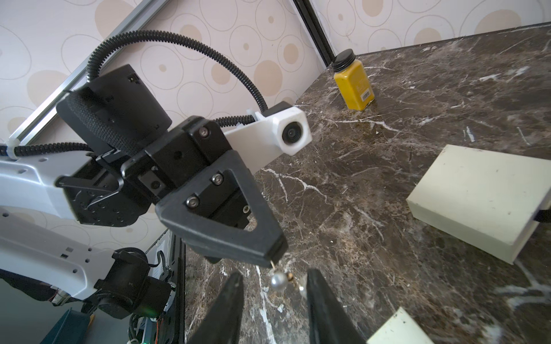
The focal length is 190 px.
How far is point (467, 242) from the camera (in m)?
0.185
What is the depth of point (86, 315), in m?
0.618
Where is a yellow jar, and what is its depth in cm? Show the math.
Position in the image: (351, 76)
Endpoints: (339, 53), (365, 107)
Span in the image = √((365 - 339)² + (107 - 53)²) = 60 px
Actual span ≈ 11.0 cm
Distance from the camera = focal length · actual span / span in the image = 190 · 11.0 / 60 = 34.8 cm
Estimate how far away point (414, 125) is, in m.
0.302
